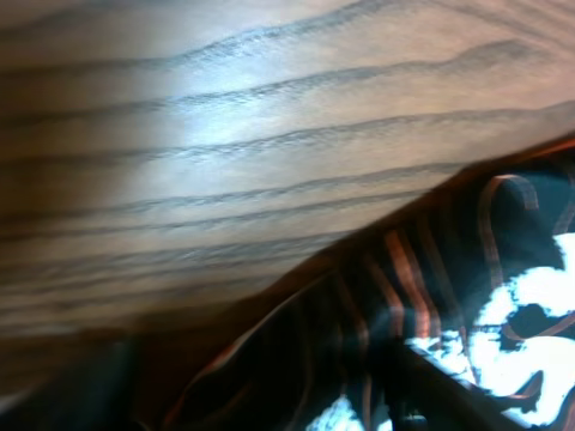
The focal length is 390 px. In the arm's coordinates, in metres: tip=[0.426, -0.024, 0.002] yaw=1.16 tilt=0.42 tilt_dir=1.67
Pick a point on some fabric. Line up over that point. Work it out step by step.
Fabric: at (496, 281)
Going straight down, the gripper lands at: (241, 326)
Offset right in the image ≈ 0.062 m
Offset up in the image ≈ 0.015 m
Image right, in the arm's axes = (cos(yaw), sin(yaw)) = (cos(1.16), sin(1.16)) = (0.399, 0.917)
Image up, in the arm's axes = (-sin(yaw), cos(yaw)) = (-0.917, 0.399)
Move = offset right × image right + offset up × image up = 0.062 × (0.399, 0.917) + 0.015 × (-0.917, 0.399) = (0.011, 0.063) m
Target = tip + move = (0.426, -0.024) + (0.011, 0.063) = (0.437, 0.039) m
Distance to move = √(0.011² + 0.063²) = 0.064 m
Lined up before moving (within 0.02 m)? 0.064 ≥ 0.02, so no
